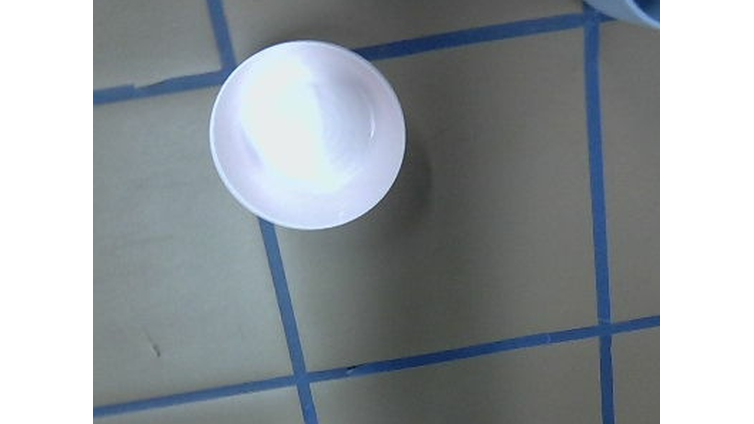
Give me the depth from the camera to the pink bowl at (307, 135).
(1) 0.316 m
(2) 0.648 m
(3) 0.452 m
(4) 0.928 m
(3) 0.452 m
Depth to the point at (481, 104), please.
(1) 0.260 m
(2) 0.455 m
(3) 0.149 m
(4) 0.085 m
(2) 0.455 m
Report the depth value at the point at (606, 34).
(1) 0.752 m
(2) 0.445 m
(2) 0.445 m
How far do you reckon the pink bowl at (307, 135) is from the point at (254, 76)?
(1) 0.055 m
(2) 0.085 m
(1) 0.055 m
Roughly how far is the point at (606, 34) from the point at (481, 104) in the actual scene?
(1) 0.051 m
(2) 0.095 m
(2) 0.095 m
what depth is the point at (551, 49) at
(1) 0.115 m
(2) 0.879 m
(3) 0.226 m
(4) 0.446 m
(4) 0.446 m
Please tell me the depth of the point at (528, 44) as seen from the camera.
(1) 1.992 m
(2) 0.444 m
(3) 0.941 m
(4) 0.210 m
(2) 0.444 m
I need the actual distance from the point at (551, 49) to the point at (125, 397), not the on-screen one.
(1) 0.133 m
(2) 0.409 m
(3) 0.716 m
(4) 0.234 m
(2) 0.409 m
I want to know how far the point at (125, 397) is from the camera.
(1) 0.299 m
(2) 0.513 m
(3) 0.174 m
(2) 0.513 m
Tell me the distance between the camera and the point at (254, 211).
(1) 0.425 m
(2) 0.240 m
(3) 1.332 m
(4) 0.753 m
(1) 0.425 m
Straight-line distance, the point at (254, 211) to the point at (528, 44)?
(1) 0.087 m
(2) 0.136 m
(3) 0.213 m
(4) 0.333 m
(3) 0.213 m
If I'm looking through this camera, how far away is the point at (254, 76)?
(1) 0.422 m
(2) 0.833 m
(1) 0.422 m
